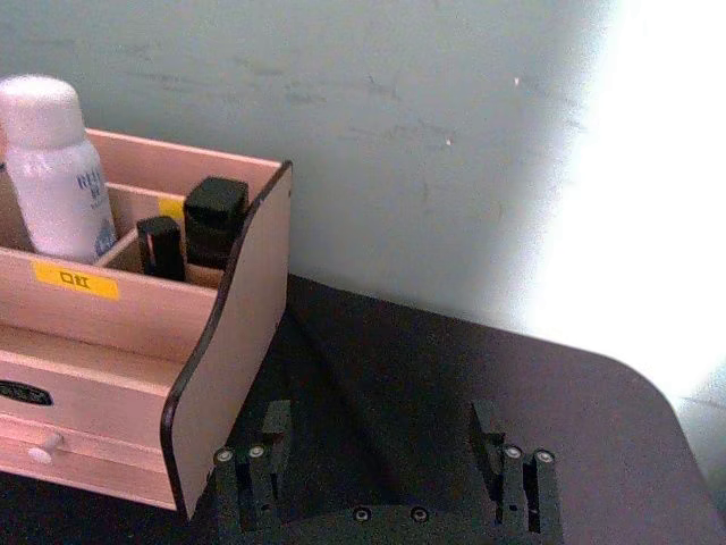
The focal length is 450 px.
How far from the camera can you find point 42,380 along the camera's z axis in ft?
0.699

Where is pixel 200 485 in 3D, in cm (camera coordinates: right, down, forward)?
(-9.1, 12.1, 25.3)

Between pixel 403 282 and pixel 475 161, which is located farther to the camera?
pixel 403 282

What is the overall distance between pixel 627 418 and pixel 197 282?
33.8 cm

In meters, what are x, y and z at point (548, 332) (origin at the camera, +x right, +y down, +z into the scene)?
(0.181, 0.057, 0.427)

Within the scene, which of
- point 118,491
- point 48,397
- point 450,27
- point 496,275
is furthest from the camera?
point 496,275

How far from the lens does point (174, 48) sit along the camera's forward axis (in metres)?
0.353

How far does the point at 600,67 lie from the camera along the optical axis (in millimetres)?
300

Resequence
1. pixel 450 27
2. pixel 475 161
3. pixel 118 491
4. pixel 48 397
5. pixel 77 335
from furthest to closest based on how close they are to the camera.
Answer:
pixel 475 161 > pixel 450 27 > pixel 77 335 > pixel 118 491 > pixel 48 397

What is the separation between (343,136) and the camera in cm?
36.5

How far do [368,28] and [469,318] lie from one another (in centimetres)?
27.0

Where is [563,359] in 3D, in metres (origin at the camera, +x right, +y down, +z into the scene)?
(0.178, 0.076, 0.391)

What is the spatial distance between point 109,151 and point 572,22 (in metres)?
0.335

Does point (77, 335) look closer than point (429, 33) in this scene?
Yes

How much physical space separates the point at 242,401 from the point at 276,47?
26.2 cm

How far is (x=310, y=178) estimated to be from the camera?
0.392 m

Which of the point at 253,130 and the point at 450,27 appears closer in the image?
the point at 450,27

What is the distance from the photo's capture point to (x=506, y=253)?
1.284ft

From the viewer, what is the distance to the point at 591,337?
0.421 meters

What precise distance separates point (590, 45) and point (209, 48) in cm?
27.8

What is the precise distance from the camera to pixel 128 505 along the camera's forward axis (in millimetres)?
249

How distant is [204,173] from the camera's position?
32.6cm
